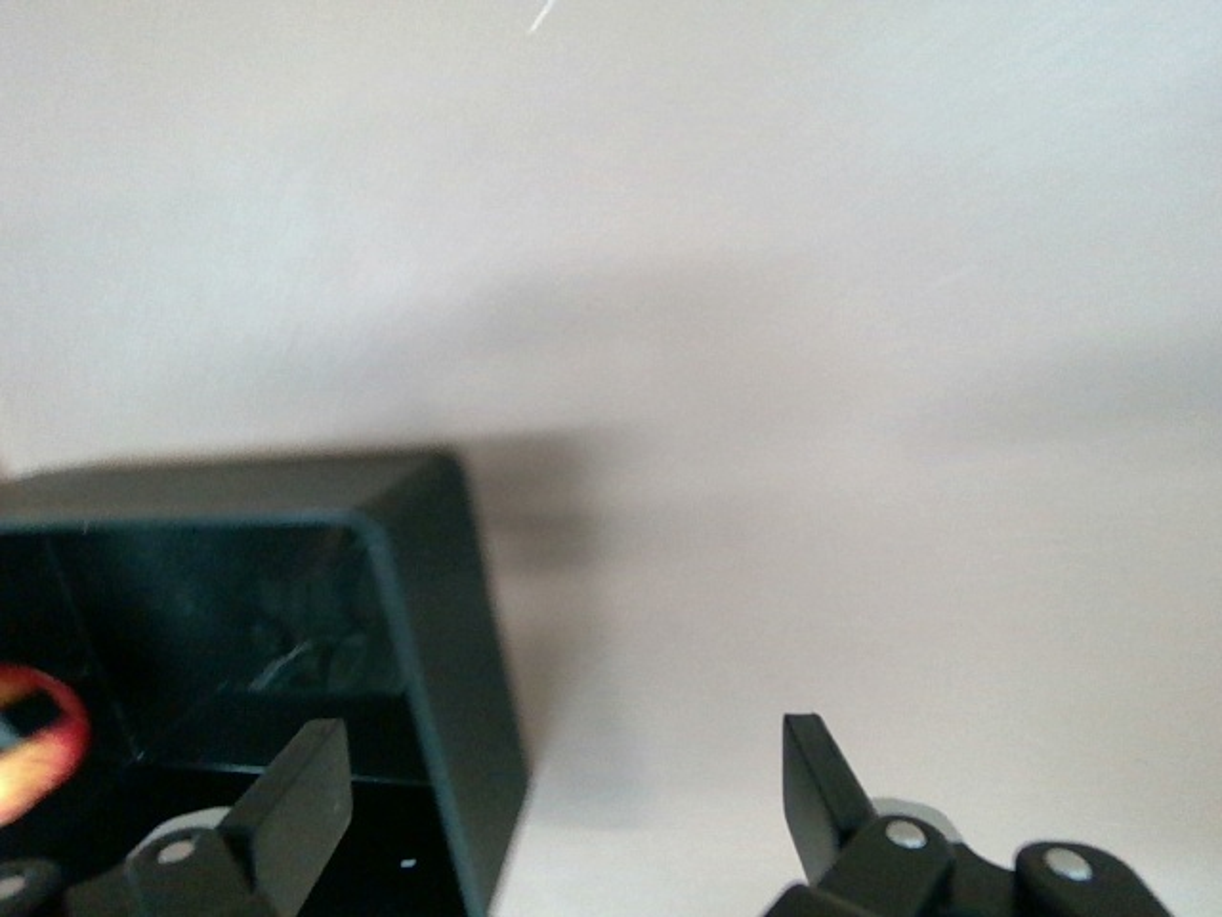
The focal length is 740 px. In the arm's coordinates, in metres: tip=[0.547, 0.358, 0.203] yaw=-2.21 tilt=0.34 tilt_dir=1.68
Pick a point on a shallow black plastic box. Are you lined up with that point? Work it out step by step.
Shallow black plastic box: at (222, 606)
Where the gripper would land: (698, 445)
Error right in the image ≈ -0.273 m
Error up in the image ≈ -0.113 m
Image right, in the arm's axes = (cos(yaw), sin(yaw)) = (cos(-2.21), sin(-2.21)) = (-0.597, -0.803)
Image up, in the arm's axes = (-sin(yaw), cos(yaw)) = (0.803, -0.597)
Move = error right · image right + error up · image up = -0.273 · (-0.597, -0.803) + (-0.113) · (0.803, -0.597) = (0.072, 0.287) m
New position = tip + move = (0.547, 0.358) + (0.072, 0.287) = (0.619, 0.645) m
Length of the move = √(0.072² + 0.287²) = 0.296 m
Lined up (within 0.02 m)? 0.296 ≥ 0.02, so no
